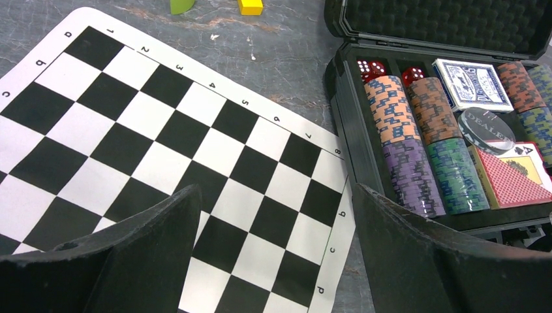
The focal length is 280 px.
[request] How far is the surface at x=111, y=295 located from the surface at x=202, y=83, in cm?
[reply] 24.5 cm
[request] How far is the surface at x=227, y=23 located from the surface at x=528, y=207, in cm?
[reply] 37.1 cm
[request] How far is the surface at x=71, y=106 located from the surface at x=164, y=127, in cm?
[reply] 7.7 cm
[request] Along the viewing direction, how far away is the surface at x=130, y=253, in cm?
[reply] 7.8 cm
[request] Between the surface at x=111, y=295 and the surface at x=202, y=83, which is further from where the shot was taken?
[reply] the surface at x=202, y=83
[request] Please report the distance between the lens and the surface at x=71, y=106. Use cm.
[reply] 24.3 cm
